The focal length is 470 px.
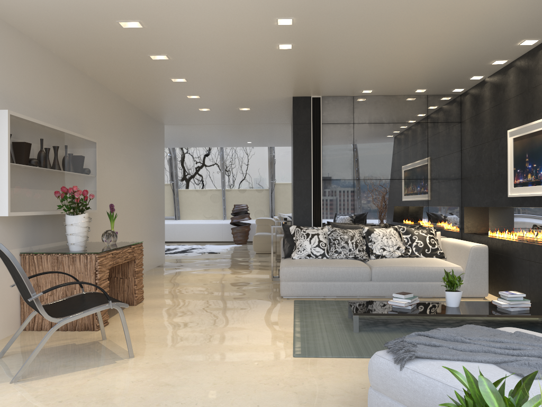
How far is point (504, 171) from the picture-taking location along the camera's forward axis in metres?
5.83

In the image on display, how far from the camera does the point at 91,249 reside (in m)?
4.78

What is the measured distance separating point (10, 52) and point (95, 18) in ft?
2.94

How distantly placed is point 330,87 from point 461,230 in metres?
3.00

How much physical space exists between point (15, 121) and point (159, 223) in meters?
5.38

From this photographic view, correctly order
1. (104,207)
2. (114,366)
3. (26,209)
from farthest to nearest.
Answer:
(104,207) → (26,209) → (114,366)

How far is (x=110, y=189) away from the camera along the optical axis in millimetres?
6860

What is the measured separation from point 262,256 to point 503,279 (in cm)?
597

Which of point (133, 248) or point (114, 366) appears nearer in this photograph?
point (114, 366)

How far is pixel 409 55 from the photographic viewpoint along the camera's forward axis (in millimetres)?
5366

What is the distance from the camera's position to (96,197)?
593 cm

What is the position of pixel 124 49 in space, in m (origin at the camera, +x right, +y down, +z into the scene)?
(-1.60, -1.67, 5.11)

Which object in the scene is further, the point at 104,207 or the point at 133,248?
the point at 104,207

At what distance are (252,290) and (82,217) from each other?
2749 millimetres

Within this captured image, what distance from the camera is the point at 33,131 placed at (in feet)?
14.7

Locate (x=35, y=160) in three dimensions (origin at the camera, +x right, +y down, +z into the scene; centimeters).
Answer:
(-226, -41, 451)

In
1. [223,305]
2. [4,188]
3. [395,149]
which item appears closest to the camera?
[4,188]

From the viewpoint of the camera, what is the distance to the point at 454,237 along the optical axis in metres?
7.27

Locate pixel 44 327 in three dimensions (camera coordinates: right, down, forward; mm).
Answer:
(-2186, 1196, 4523)

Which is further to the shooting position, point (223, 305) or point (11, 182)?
point (223, 305)

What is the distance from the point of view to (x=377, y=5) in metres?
4.01

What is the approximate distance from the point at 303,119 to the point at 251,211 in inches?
327

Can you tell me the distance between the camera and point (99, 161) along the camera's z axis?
6480 mm
